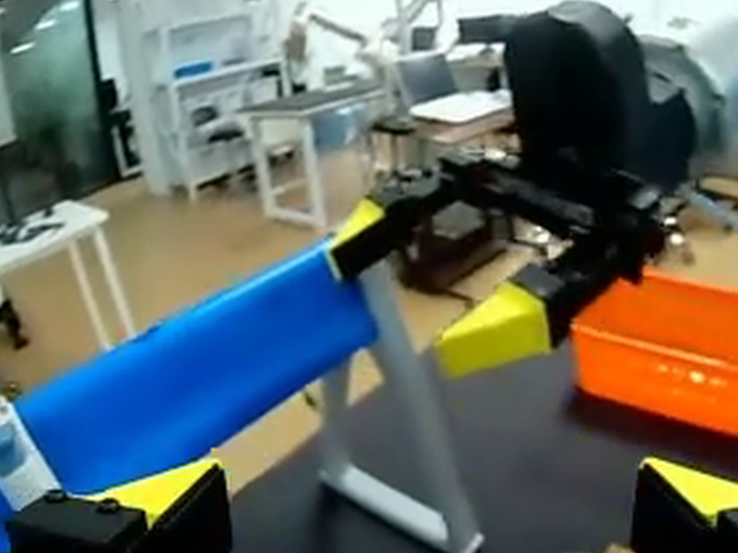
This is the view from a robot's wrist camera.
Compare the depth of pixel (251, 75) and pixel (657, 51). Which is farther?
pixel (251, 75)
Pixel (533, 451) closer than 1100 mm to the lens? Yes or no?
yes
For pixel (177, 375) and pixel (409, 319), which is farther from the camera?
pixel (409, 319)
